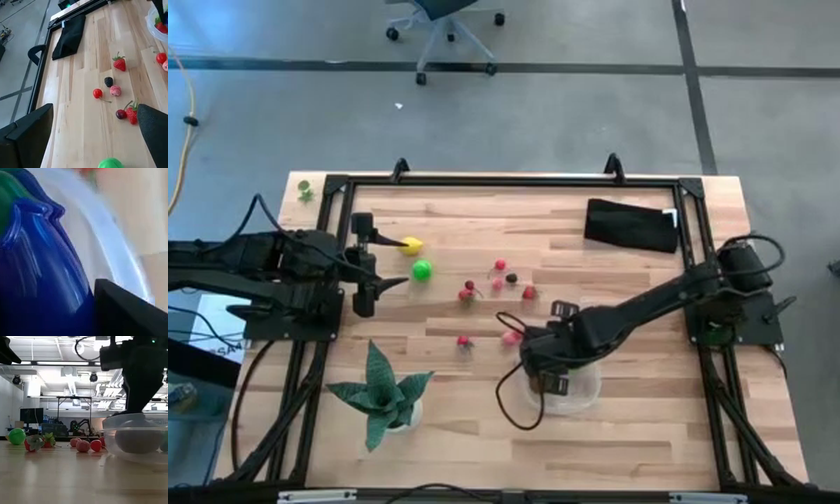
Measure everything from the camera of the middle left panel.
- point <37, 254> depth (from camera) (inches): 3.5
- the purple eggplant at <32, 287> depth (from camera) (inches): 3.5
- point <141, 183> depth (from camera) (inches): 7.0
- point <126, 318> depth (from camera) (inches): 3.3
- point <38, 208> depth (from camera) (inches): 3.6
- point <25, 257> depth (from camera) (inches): 3.4
